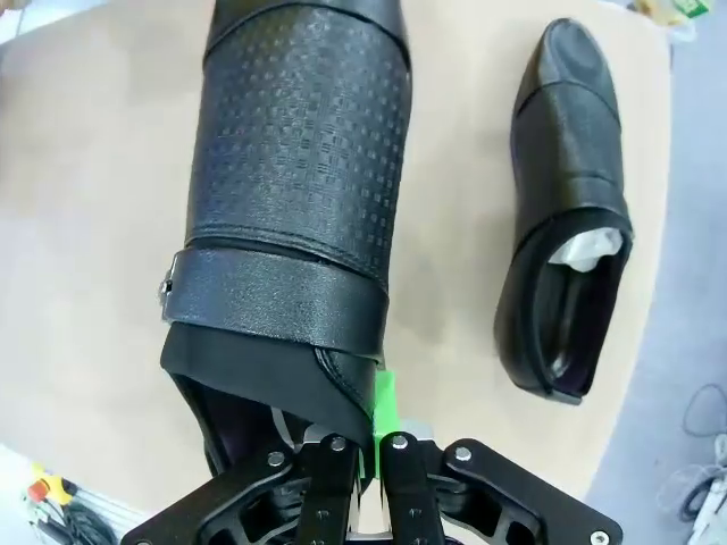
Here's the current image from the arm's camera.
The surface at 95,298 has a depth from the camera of 358mm.
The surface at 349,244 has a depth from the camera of 105mm.
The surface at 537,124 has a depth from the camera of 247mm.
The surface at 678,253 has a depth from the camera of 1096mm.
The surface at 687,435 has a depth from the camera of 1216mm.
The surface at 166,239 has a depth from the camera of 336mm.
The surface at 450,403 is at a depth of 341mm.
